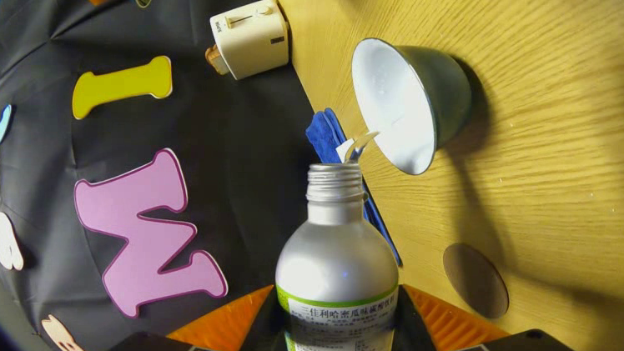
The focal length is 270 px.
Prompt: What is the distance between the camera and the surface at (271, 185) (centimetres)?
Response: Estimated at 46.6 centimetres.

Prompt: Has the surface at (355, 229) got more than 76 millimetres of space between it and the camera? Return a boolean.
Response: true

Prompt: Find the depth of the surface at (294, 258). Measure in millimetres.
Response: Close to 110 millimetres.

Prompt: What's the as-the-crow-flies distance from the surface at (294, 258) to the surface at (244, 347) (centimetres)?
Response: About 4.9 centimetres.

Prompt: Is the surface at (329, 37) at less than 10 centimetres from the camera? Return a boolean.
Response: false

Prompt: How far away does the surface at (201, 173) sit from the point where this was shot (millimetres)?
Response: 448 millimetres from the camera.

